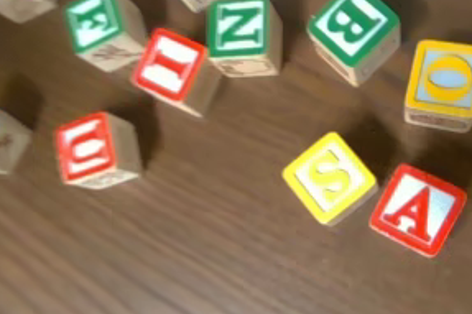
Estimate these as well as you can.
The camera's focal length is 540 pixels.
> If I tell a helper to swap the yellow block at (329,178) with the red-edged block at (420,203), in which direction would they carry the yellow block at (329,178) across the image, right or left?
right
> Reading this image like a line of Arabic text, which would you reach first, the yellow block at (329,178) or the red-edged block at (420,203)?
the red-edged block
